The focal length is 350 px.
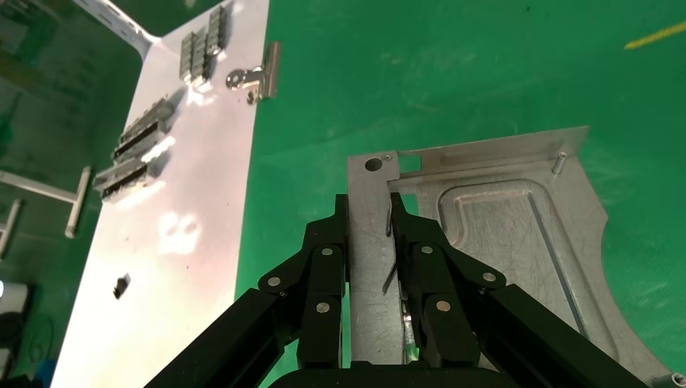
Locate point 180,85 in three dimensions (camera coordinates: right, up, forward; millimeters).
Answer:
(-293, 203, 628)

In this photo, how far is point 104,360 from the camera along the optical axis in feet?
1.542

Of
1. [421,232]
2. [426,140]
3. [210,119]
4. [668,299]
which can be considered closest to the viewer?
[421,232]

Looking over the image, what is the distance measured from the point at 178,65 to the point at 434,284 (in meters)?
0.707

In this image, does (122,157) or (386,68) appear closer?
(386,68)

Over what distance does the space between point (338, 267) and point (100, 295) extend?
1.839ft

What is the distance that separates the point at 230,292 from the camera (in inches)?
16.01

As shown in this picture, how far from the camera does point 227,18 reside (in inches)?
25.03

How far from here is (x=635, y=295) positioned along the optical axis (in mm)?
177

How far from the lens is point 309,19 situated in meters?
0.374

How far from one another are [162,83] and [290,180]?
20.00 inches

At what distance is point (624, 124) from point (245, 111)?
1.462ft

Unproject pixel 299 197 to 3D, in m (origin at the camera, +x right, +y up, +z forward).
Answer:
(-0.037, 0.001, 0.296)

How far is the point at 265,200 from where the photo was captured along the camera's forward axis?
1.020ft

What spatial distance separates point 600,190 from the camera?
200 millimetres

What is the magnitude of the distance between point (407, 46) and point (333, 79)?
0.071 m

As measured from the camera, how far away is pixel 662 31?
0.215 m

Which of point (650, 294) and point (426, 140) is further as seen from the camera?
point (426, 140)

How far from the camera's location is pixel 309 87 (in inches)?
13.15

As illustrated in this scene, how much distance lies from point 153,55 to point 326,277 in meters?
0.798

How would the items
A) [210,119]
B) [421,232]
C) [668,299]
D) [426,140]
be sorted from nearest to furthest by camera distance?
[421,232] < [668,299] < [426,140] < [210,119]

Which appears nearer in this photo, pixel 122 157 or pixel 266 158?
pixel 266 158

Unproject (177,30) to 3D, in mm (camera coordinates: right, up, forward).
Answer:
(-339, 343, 711)
